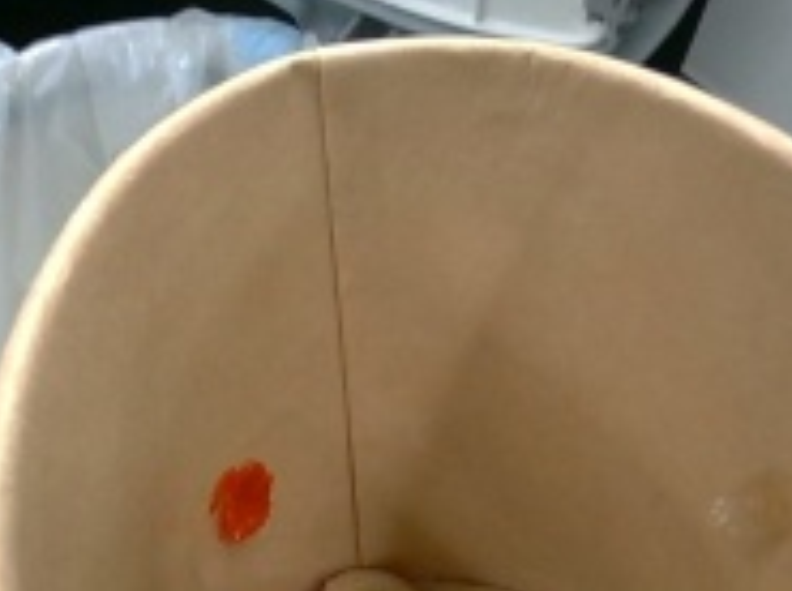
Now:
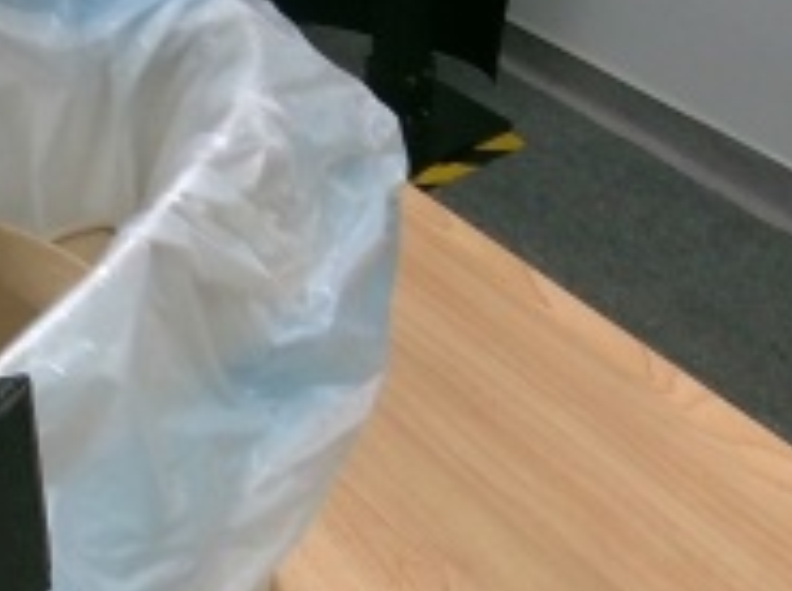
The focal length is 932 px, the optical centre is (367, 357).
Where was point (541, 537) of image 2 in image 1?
out of view
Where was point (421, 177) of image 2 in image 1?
hidden
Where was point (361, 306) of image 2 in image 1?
hidden
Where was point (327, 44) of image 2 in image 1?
hidden
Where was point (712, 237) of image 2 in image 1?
out of view
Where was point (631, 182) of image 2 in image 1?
hidden
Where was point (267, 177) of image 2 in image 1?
hidden
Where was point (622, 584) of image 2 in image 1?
out of view
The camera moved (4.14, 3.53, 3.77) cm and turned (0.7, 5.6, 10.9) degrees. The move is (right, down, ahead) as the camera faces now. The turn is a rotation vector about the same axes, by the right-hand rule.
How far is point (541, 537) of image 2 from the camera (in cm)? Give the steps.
Same point in image 1: out of view, so can't triangulate
Estimated depth ≈ 40.9 cm
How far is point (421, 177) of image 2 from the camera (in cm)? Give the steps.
Same point in image 1: hidden, so can't triangulate
Estimated depth ≈ 161.4 cm
